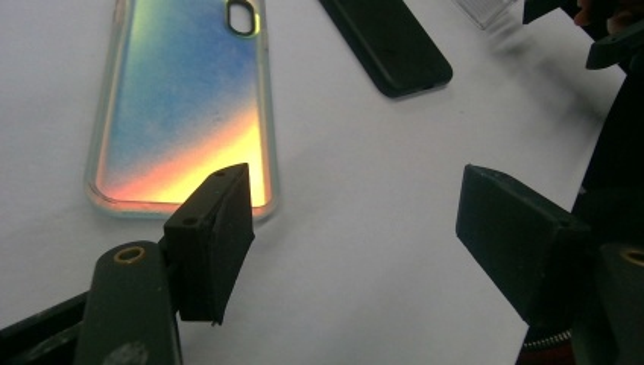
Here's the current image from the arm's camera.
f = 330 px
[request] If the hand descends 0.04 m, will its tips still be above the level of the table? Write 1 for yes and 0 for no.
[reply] 1
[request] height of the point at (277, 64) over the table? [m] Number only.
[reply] 0.000
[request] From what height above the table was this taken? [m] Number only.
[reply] 0.140
